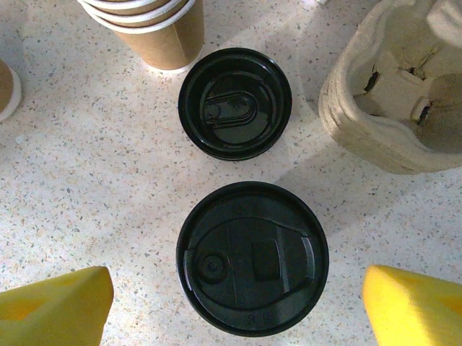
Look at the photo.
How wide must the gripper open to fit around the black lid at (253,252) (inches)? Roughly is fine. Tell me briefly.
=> Measured across, the black lid at (253,252) comes to 3 inches.
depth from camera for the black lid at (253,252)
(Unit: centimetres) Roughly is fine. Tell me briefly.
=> The black lid at (253,252) appears at a camera distance of 15 centimetres.
